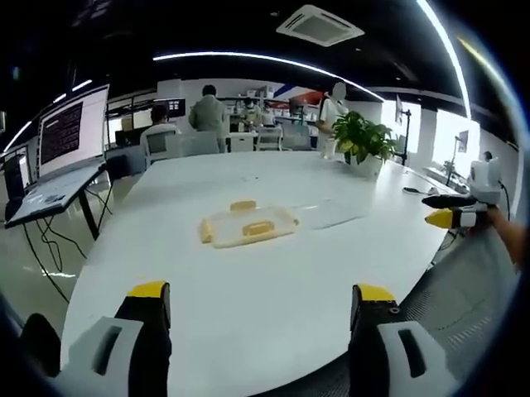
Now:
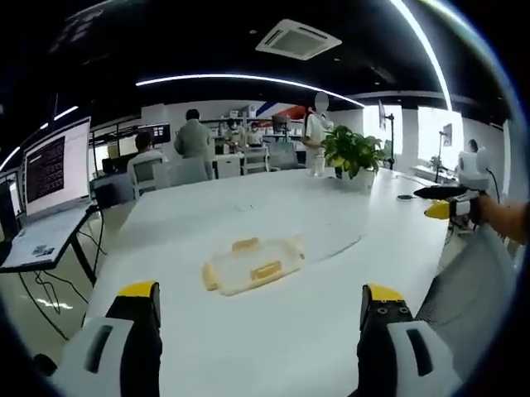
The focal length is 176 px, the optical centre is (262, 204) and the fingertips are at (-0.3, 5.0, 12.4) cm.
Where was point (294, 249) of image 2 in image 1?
[289, 214]
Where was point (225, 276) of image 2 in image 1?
[219, 231]
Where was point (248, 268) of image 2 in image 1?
[241, 225]
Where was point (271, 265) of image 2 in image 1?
[263, 223]
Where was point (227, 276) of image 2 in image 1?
[221, 231]
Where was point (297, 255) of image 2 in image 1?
[291, 220]
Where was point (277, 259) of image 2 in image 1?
[270, 220]
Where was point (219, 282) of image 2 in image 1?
[214, 236]
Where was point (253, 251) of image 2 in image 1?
[250, 212]
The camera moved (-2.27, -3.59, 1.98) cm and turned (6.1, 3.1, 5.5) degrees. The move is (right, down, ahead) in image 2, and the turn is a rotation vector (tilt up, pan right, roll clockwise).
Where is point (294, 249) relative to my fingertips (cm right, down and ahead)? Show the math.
Same point in image 1: (289, 214)
Lens distortion: too large to triangulate
Depth by eye ~ 37.2 cm
Right of the camera ~ 7.1 cm
Down from the camera ~ 9.8 cm
Offset = (right, down, depth) - fingertips = (7.1, 9.8, 37.2) - (-0.3, 5.0, 12.4) = (7.4, 4.8, 24.8) cm
Is that point where the fingertips would close? no
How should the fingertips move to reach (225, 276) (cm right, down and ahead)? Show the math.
Same point in image 1: (219, 231)
Lens distortion: too large to triangulate
Depth by eye ~ 30.2 cm
Right of the camera ~ -6.8 cm
Down from the camera ~ 13.4 cm
Offset = (right, down, depth) - fingertips = (-6.8, 13.4, 30.2) - (-0.3, 5.0, 12.4) = (-6.5, 8.4, 17.8) cm
Is that point where the fingertips would close? no
